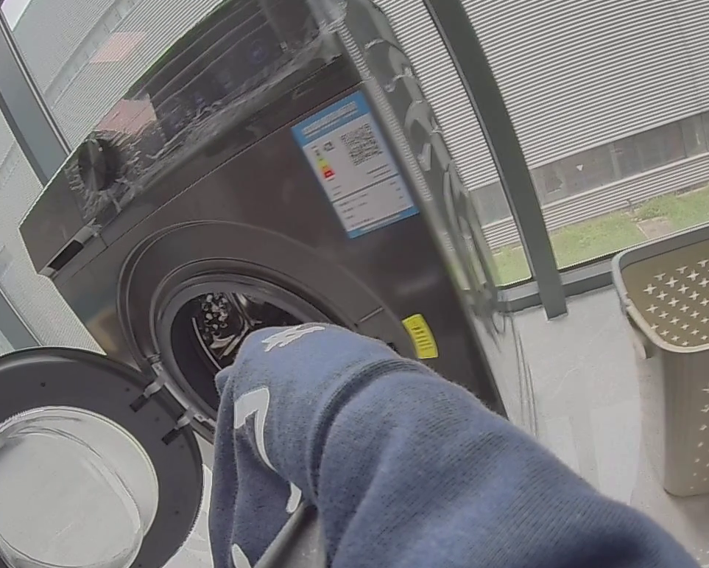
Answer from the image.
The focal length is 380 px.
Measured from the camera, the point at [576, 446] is 25.7 inches away.
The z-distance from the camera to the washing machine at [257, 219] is 14.1 inches.
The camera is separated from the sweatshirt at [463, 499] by 2.4 inches.
